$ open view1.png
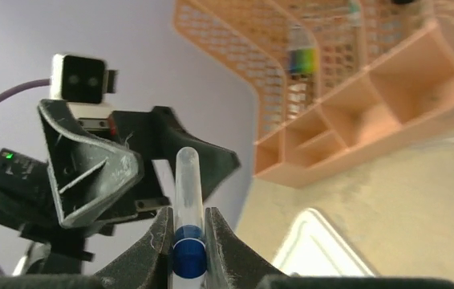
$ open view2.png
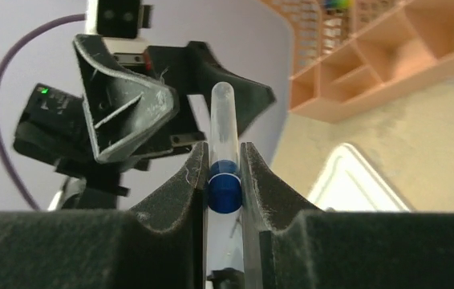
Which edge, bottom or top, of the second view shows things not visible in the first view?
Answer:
bottom
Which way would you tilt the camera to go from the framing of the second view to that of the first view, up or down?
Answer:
up
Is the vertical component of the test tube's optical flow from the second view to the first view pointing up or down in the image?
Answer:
down
